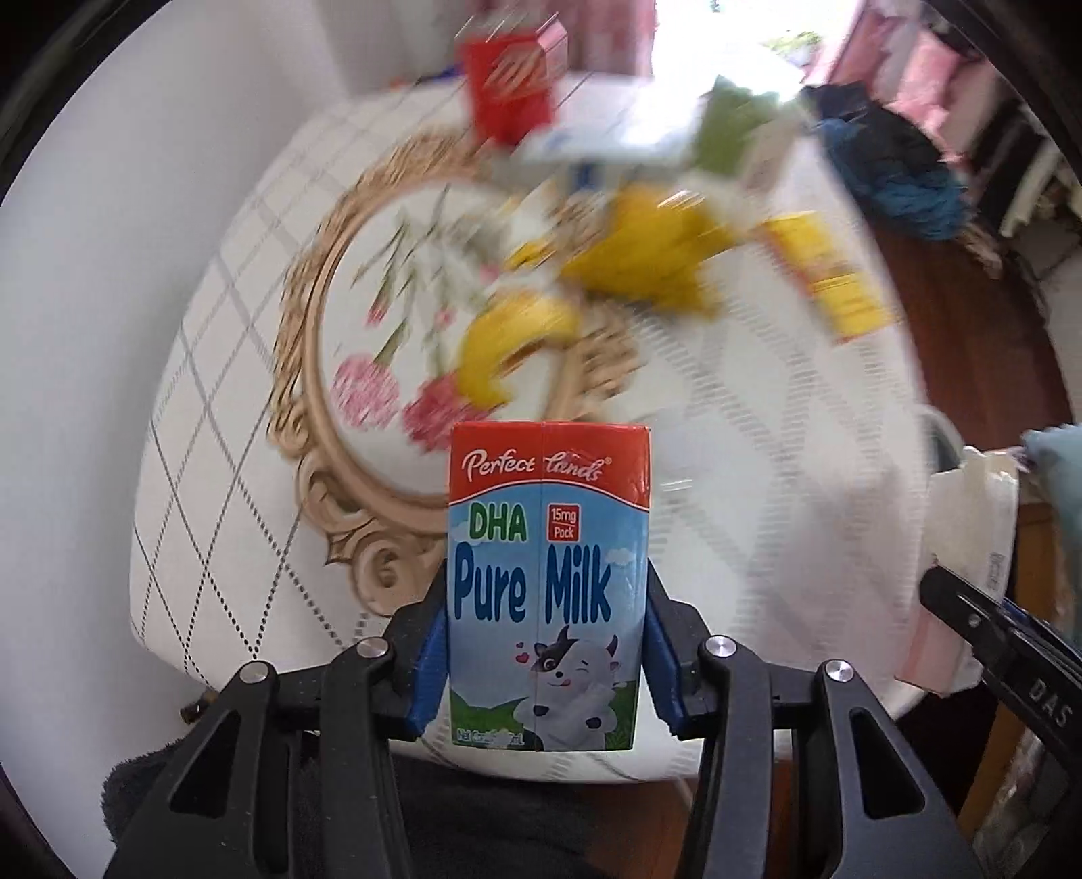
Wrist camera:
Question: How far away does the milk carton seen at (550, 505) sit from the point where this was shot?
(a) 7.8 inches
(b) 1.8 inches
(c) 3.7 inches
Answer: c

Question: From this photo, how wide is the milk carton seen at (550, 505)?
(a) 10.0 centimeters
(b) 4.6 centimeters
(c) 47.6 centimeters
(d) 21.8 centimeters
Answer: b

